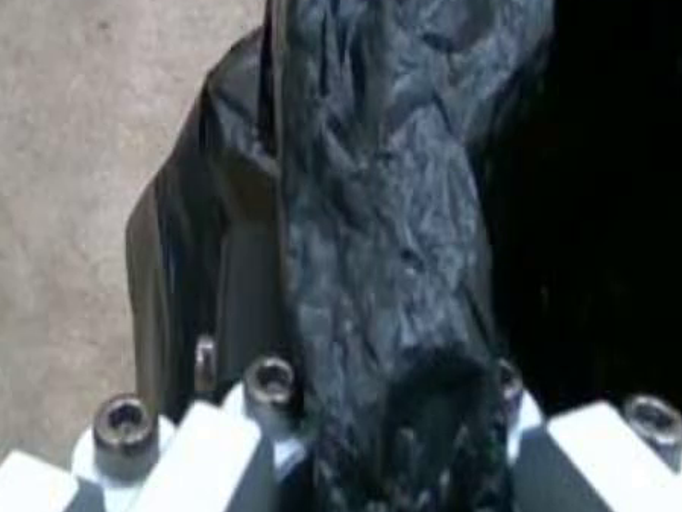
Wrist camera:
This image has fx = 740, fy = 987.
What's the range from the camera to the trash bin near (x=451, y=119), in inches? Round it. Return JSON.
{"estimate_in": 4}
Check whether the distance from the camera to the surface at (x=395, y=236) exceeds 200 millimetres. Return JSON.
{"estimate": false}
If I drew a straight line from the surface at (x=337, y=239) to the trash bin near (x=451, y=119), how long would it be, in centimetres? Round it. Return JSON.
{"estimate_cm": 2}
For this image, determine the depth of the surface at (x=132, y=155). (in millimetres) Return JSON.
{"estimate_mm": 606}
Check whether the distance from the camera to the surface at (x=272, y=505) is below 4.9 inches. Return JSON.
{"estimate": true}
